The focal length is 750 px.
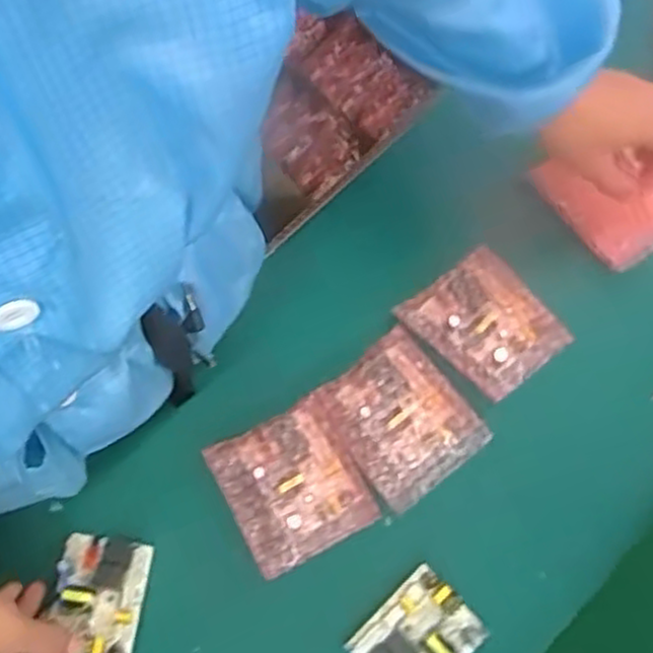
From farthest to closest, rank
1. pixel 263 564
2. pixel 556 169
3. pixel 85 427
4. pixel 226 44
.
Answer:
pixel 556 169 → pixel 263 564 → pixel 85 427 → pixel 226 44

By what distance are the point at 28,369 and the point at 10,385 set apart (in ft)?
0.036

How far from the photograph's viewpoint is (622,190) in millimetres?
569

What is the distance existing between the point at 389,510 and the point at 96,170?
14.18 inches

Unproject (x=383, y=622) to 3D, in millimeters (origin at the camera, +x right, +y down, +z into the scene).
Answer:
(37, 208, 559)

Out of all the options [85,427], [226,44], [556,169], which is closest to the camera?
[226,44]

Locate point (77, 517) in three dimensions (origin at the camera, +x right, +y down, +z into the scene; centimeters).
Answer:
(-19.2, 14.5, 56.5)

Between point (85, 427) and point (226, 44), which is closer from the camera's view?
point (226, 44)

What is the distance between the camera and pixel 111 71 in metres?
0.284

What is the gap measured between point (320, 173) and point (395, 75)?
6.14 inches

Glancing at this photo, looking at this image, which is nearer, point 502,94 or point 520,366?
point 502,94

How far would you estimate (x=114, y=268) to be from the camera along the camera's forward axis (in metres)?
0.333

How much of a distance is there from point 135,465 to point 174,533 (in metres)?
0.060

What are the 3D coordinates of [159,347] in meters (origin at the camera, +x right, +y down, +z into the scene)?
(-0.099, 0.012, 0.433)

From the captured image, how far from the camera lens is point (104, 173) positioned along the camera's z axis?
31.2 centimetres

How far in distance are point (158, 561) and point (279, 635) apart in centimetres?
10.3

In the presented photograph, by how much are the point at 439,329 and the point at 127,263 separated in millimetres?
324

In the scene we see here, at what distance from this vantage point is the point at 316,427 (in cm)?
58.5

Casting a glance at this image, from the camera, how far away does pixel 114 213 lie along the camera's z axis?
0.324 m

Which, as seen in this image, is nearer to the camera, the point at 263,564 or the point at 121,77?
the point at 121,77

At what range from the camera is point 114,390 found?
0.426 m

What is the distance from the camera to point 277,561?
0.548m

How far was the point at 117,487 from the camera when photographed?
0.580m
